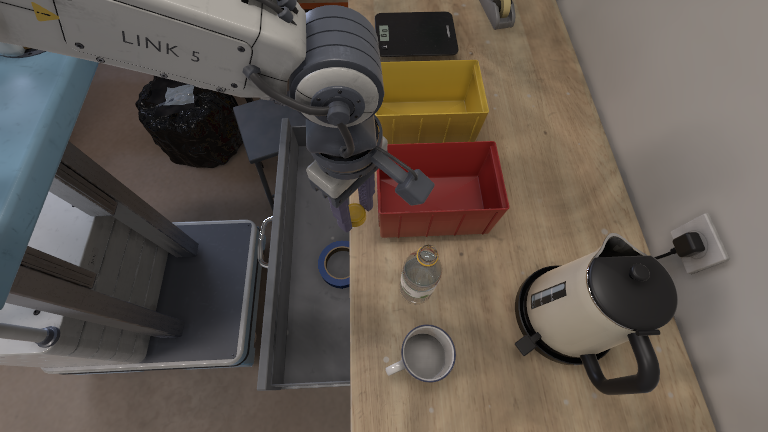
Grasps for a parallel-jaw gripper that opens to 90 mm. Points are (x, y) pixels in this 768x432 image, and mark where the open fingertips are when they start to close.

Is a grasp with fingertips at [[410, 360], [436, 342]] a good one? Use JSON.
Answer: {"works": false, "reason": "too_narrow"}

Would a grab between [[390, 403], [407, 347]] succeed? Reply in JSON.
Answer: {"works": false, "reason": "finger_hits_object"}

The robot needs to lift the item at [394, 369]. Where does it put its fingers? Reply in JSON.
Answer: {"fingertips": [[404, 376], [419, 323]]}

